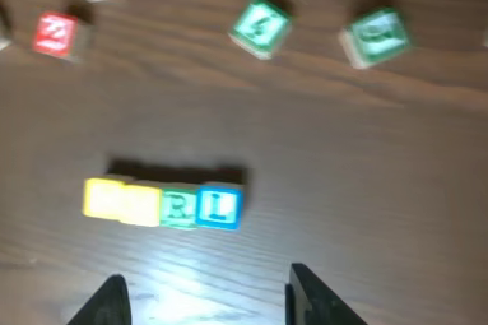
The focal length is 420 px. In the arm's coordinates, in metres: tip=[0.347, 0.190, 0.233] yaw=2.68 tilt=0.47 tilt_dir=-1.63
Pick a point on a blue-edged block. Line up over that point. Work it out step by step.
Blue-edged block: pixel (218, 196)
Going straight down, the gripper lands at: (255, 194)
Gap right in the image: about -0.025 m
Gap up in the image: about 0.001 m
Image right, in the arm's axes = (cos(yaw), sin(yaw)) = (cos(2.68), sin(2.68)) = (-0.895, 0.445)
Image up, in the arm's axes = (-sin(yaw), cos(yaw)) = (-0.445, -0.895)
Move = gap right * image right + gap up * image up = -0.025 * (-0.895, 0.445) + 0.001 * (-0.445, -0.895) = (0.022, -0.012) m
Target = tip + move = (0.347, 0.190) + (0.022, -0.012) = (0.369, 0.178) m
Length of the move = sqrt(0.022^2 + (-0.012)^2) = 0.025 m
Already lined up (within 0.02 m)? 0.025 >= 0.02, so no
